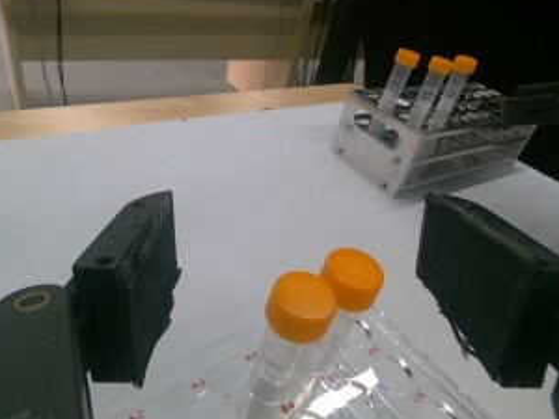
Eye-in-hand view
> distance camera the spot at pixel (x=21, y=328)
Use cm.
5.8
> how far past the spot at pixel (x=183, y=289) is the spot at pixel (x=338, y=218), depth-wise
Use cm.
10.3
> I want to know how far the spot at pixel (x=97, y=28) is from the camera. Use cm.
137.7
